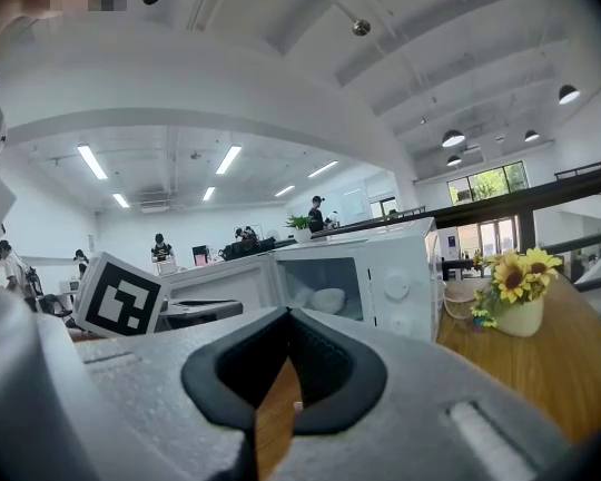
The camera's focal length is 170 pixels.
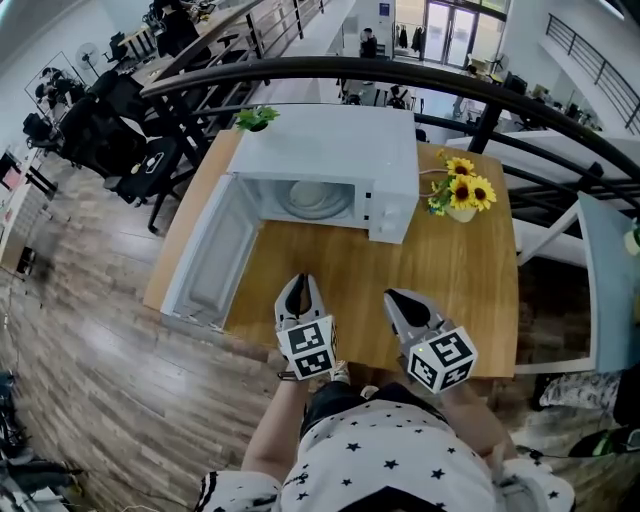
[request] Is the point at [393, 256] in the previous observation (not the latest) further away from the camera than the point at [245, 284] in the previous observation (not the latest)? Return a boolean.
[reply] false
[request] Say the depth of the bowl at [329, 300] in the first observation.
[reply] approximately 0.47 m
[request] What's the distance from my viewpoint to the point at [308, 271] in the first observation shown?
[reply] approximately 0.68 m
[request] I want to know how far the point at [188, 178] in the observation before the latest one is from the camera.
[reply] approximately 4.38 m
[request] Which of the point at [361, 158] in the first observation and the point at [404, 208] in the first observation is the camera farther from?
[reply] the point at [404, 208] in the first observation
